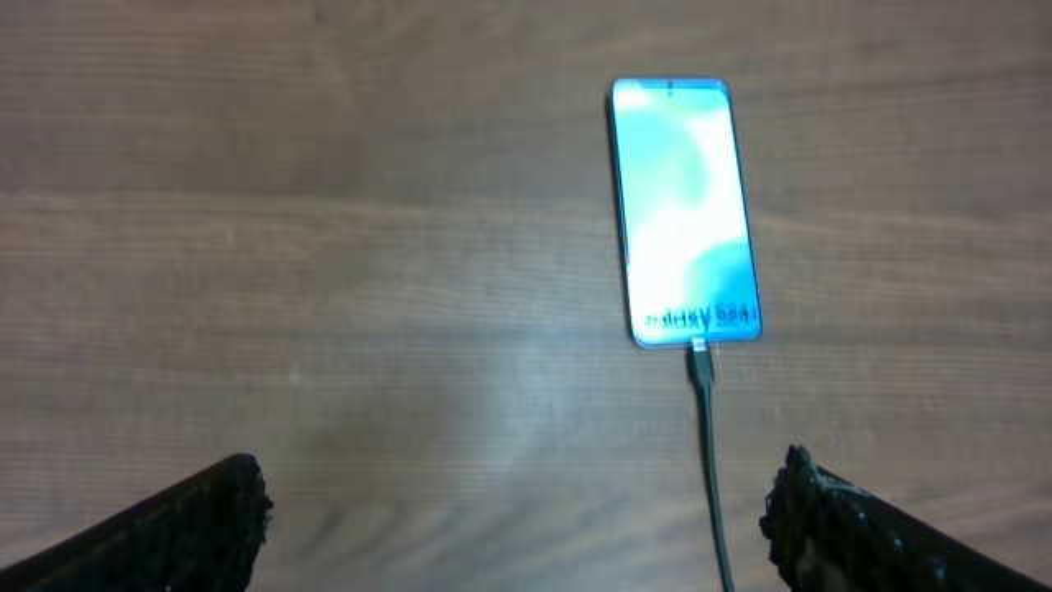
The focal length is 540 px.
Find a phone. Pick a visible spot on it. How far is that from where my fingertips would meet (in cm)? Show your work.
Where the fingertips would meet: pixel (522, 485), depth ≈ 9.5 cm
Phone: pixel (678, 170), depth ≈ 31.2 cm
Ahead = object depth - fingertip depth = 31.2 - 9.5 = 21.7 cm
Right of the fingertips ≈ 8.9 cm
Down from the fingertips ≈ -10.8 cm
Straight-line distance = √(ahead² + right² + down²) = √(21.7² + 8.9² + (-10.8)²) = 25.8 cm
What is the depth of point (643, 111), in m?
0.317
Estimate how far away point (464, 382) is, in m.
0.286
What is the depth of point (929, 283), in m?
0.325
